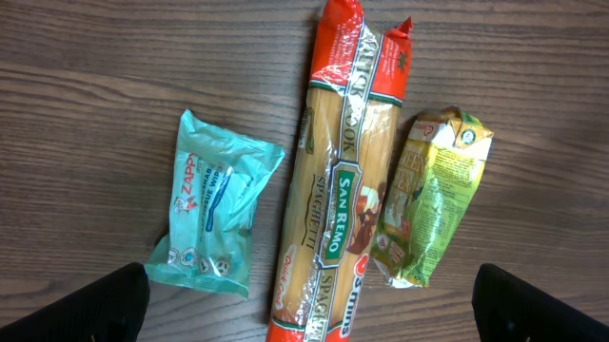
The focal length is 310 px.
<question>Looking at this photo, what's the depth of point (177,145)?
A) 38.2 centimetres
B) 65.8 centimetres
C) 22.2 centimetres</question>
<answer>C) 22.2 centimetres</answer>
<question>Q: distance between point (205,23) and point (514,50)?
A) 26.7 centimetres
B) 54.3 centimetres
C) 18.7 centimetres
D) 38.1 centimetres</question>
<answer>A) 26.7 centimetres</answer>
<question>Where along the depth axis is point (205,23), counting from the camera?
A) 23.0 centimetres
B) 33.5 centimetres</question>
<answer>A) 23.0 centimetres</answer>
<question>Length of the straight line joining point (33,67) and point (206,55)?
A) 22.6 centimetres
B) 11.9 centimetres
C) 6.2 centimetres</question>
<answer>B) 11.9 centimetres</answer>
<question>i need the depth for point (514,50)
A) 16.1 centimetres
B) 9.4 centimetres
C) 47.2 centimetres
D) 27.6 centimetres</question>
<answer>D) 27.6 centimetres</answer>
